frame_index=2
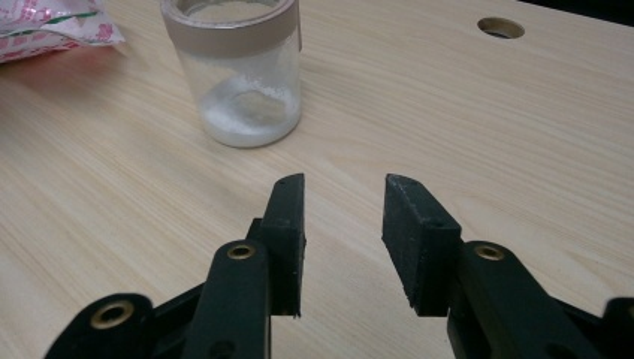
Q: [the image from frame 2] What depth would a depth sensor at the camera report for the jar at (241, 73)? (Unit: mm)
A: approx. 199 mm
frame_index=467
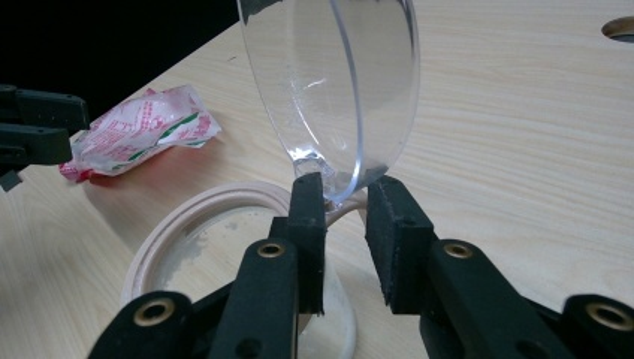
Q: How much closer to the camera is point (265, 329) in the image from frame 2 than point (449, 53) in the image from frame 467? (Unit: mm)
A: 291 mm
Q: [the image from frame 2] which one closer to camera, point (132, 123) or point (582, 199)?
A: point (582, 199)
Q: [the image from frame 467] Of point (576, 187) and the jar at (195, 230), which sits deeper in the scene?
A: point (576, 187)
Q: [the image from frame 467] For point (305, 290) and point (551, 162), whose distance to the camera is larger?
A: point (551, 162)
